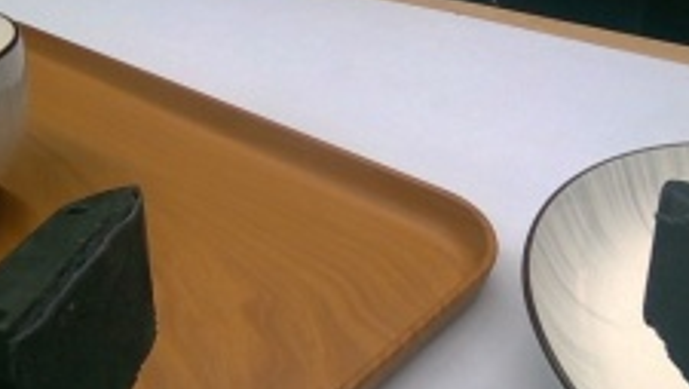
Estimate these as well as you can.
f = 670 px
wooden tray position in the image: (x=307, y=258)
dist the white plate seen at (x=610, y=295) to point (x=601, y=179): 3.8 cm
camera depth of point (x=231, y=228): 23.3 cm
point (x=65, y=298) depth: 7.0 cm
